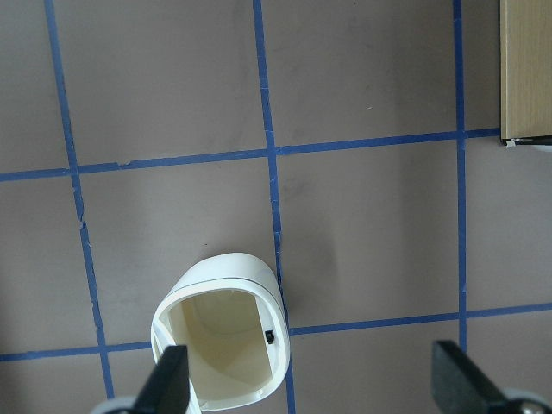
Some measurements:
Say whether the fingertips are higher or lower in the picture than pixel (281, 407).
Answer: higher
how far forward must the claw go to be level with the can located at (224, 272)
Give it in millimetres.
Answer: about 246 mm
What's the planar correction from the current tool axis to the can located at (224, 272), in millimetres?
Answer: left 67 mm, then down 31 mm
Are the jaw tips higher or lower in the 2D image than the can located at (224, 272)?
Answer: lower
